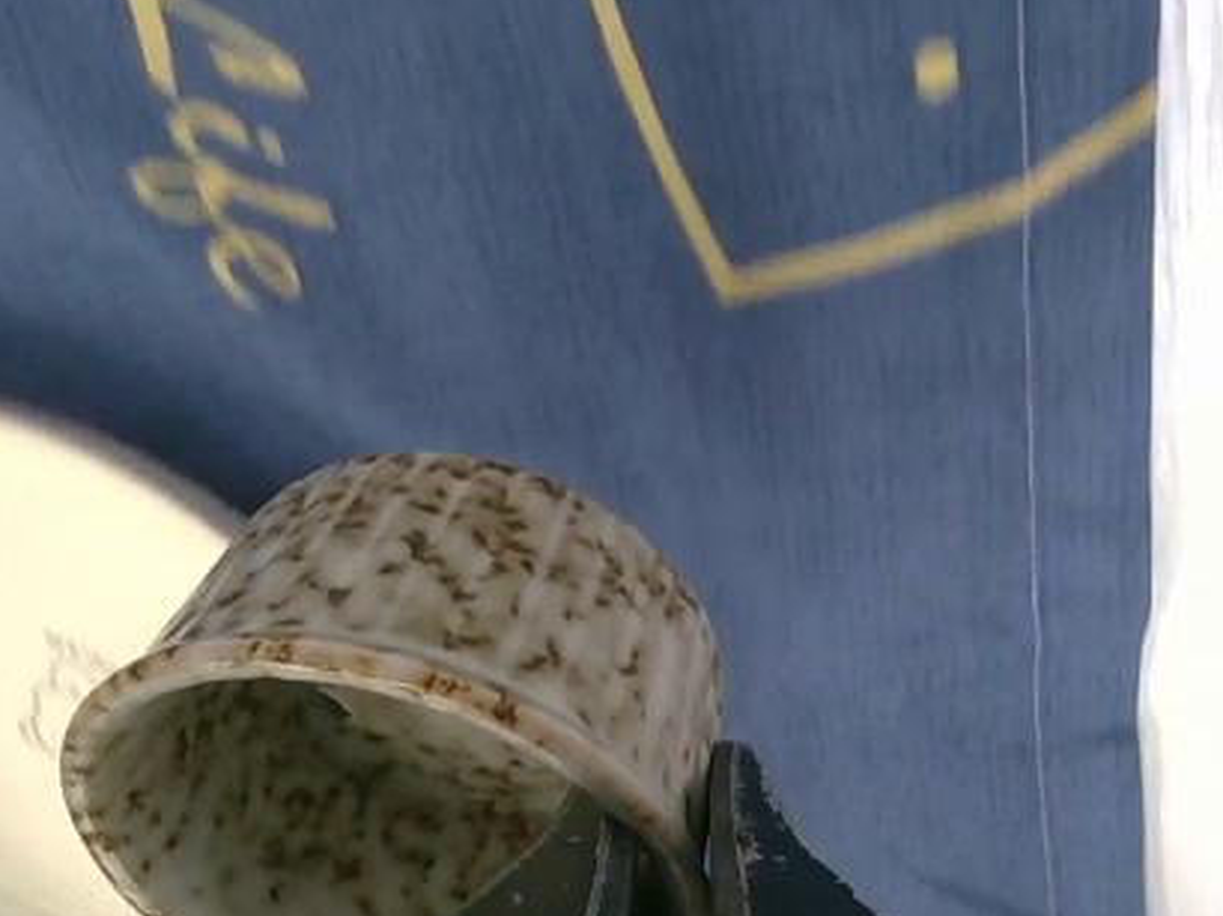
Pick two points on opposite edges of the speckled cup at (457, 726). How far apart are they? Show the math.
Physical size ≈ 6.5 cm
Endpoints: (86, 700), (710, 745)
Apparent size = sqrt((710 - 86)^2 + (745 - 700)^2) = 626 px
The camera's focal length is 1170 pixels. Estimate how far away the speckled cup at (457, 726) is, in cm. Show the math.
Depth = focal length * physical size / apparent size = 1170 * 6.5 / 626 = 12.1 cm
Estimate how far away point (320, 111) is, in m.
0.20
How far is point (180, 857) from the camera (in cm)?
14.0
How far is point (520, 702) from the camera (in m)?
0.11
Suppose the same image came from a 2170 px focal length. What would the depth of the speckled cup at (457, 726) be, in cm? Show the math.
Depth = focal length * physical size / apparent size = 2170 * 6.5 / 626 = 22.5 cm
